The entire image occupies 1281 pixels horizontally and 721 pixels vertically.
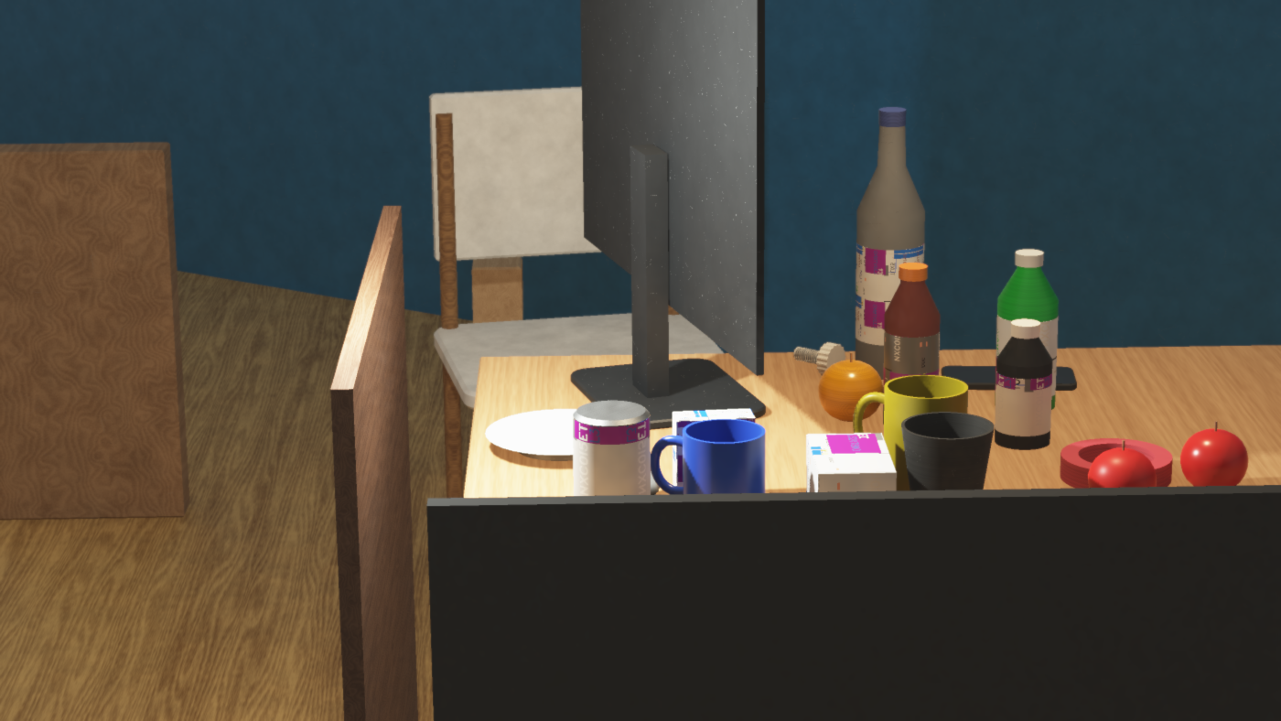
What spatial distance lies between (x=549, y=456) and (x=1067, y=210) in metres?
2.877

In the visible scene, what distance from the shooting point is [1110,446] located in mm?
2879

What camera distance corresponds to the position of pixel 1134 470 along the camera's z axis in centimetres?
271.5

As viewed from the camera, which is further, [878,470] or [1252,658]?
[878,470]

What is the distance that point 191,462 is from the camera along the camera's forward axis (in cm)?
550.5

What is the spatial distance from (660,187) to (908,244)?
0.304 metres

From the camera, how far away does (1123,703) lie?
7.901 ft

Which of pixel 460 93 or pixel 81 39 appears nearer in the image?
pixel 460 93

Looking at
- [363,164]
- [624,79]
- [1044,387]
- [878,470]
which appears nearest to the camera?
[878,470]

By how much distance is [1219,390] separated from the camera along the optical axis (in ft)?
10.294

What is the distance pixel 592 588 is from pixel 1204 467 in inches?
28.40

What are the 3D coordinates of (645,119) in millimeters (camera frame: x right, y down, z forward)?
(5, -263, 3097)

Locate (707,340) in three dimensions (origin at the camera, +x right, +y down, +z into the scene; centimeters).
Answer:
(10.9, -3.2, 460.9)

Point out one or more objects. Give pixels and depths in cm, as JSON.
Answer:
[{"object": "mug", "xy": [716, 457], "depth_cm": 268.6}, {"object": "bolt", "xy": [822, 356], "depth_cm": 318.4}]

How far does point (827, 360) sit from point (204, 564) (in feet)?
6.736

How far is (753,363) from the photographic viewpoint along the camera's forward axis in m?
2.819

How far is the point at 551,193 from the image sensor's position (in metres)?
4.677

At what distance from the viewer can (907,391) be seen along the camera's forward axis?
2.840m
